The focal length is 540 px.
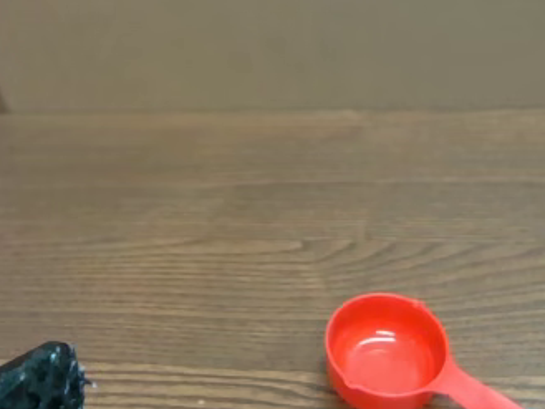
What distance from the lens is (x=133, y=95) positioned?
652mm

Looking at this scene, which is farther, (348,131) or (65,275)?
(348,131)

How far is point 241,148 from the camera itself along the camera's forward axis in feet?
1.807

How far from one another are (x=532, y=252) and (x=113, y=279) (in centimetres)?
29.6

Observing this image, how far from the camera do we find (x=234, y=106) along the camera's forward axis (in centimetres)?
63.4

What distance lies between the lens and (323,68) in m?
0.588

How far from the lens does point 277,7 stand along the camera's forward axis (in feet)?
1.849

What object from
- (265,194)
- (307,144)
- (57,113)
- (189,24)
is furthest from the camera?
(57,113)

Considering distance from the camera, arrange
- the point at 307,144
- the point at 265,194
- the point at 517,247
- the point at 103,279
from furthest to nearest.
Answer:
the point at 307,144, the point at 265,194, the point at 103,279, the point at 517,247

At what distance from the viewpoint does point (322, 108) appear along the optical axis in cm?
61.1

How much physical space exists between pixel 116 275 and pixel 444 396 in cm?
23.9

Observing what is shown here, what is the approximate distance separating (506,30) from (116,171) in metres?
0.416

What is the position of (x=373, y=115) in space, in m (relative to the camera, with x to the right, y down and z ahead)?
(0.113, -0.099, 0.585)

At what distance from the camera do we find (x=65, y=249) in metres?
0.435

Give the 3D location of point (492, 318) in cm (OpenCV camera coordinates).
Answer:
(13.4, 7.0, 31.5)

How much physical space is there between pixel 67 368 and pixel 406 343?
227mm

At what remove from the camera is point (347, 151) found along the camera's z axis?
0.519 metres

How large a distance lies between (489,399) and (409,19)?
1.351ft

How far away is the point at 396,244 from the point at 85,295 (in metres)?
0.218

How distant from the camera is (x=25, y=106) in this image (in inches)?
27.19

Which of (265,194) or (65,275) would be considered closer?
(65,275)

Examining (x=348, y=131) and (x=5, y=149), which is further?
(x=5, y=149)

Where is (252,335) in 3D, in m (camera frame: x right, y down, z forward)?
(-0.011, 0.078, 0.332)
